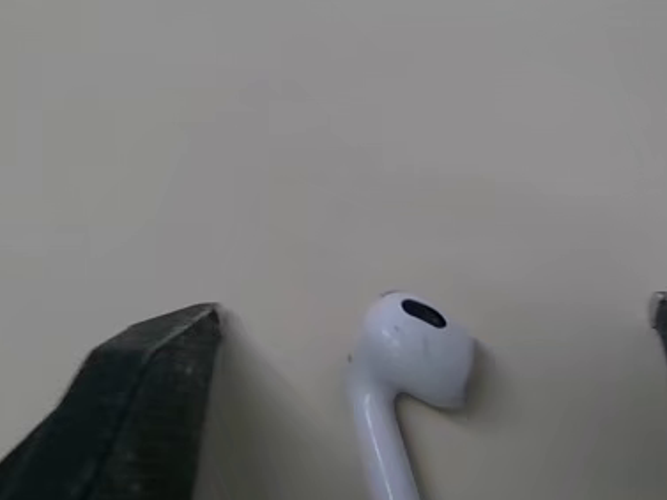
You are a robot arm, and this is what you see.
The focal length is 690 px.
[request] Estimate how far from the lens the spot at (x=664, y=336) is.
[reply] Approximately 9.3 centimetres.
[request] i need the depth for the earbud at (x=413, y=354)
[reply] Approximately 9.3 centimetres.
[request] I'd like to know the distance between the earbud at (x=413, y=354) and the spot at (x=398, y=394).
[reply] Approximately 0.7 centimetres.
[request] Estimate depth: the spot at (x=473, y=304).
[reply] Approximately 10.2 centimetres.
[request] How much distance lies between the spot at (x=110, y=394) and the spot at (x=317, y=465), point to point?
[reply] Approximately 3.5 centimetres.
